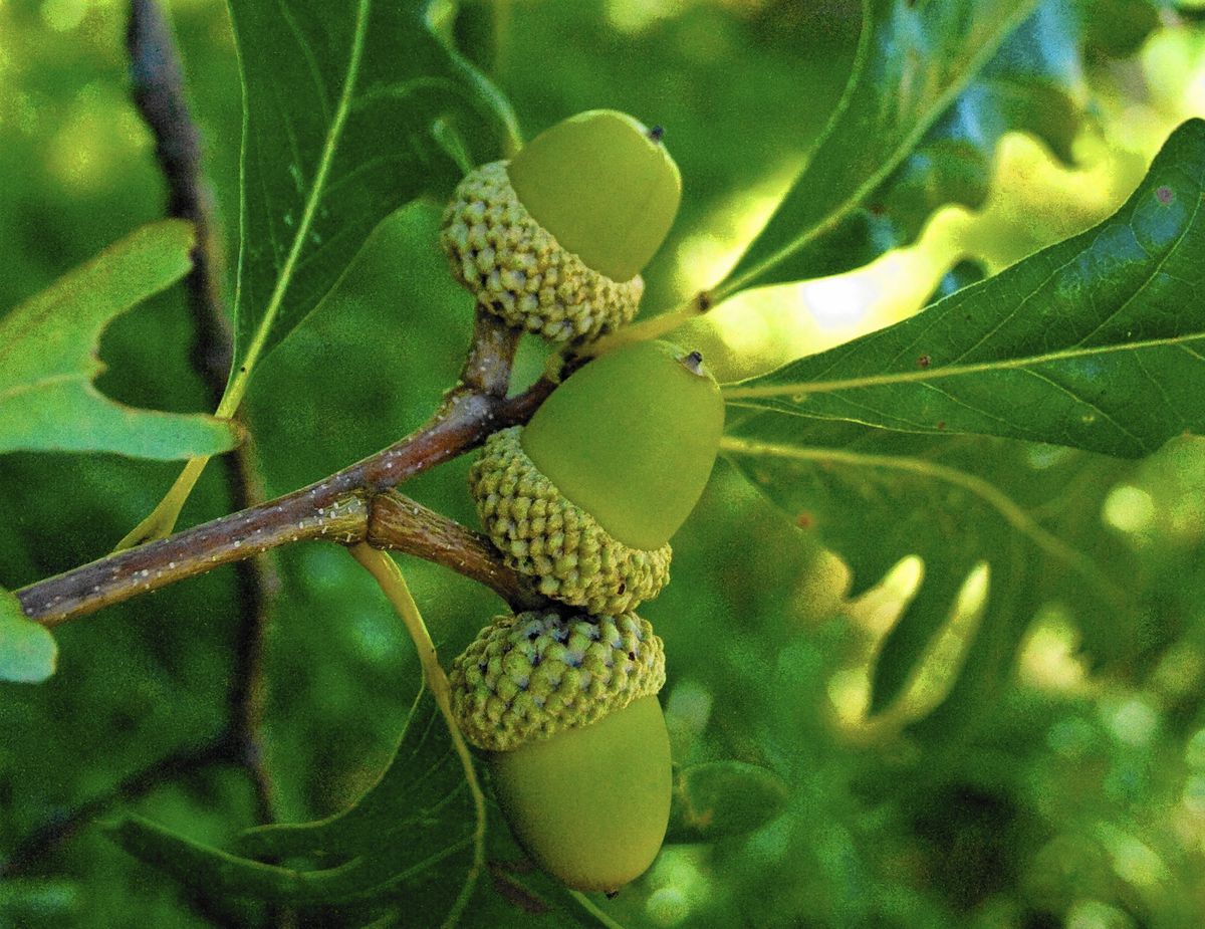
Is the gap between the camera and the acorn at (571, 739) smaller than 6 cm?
nope
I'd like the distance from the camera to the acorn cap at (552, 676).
about 12.8 cm
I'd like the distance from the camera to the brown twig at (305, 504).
about 12.4 cm
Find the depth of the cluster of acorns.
about 12.7 cm
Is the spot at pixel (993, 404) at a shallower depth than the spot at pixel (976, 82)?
yep
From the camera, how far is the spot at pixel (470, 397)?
about 13.6 cm
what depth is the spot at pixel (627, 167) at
about 13.1 cm
